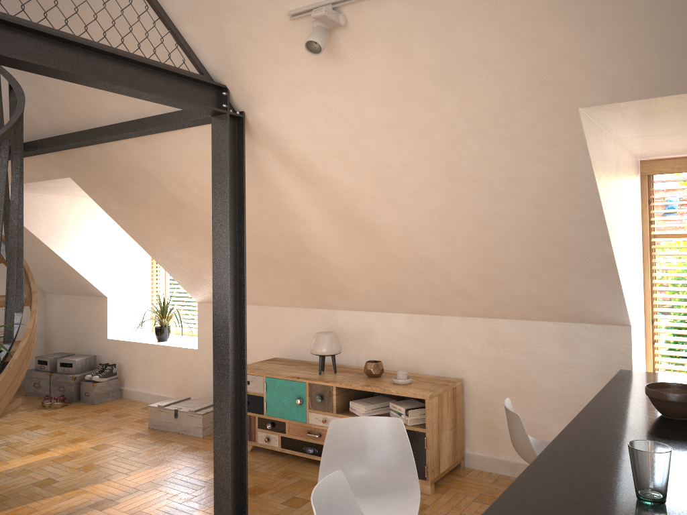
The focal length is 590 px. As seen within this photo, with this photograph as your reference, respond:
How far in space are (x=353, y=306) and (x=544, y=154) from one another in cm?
232

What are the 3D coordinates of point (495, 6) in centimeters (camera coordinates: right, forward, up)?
(61, 240, 91)

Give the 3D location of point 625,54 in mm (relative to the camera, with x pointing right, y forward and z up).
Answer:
(1121, 2363, 706)

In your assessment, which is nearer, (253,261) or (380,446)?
(380,446)

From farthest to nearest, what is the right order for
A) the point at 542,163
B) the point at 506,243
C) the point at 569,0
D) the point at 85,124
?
1. the point at 85,124
2. the point at 506,243
3. the point at 542,163
4. the point at 569,0

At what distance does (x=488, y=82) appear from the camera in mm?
2689

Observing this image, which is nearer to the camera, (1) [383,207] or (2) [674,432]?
(2) [674,432]

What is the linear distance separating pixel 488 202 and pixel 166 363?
4.13 m

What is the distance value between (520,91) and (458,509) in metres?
2.49

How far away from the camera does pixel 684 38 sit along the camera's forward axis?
223 cm

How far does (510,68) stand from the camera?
259 centimetres

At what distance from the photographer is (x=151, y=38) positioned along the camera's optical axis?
3.23 metres

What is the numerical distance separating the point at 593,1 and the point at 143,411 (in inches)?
212

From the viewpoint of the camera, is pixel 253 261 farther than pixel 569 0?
Yes

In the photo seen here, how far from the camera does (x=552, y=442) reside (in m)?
2.01

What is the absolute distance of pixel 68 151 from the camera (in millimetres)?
4485

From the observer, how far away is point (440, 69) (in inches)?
107

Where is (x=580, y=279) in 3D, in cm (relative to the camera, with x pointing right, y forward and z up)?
(141, 354, -28)

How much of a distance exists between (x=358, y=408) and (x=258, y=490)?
2.81 feet

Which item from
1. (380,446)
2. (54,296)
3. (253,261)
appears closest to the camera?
(380,446)

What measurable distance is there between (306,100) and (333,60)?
34 centimetres

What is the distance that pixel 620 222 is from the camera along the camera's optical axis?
11.4 ft

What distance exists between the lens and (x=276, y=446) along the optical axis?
4524 mm
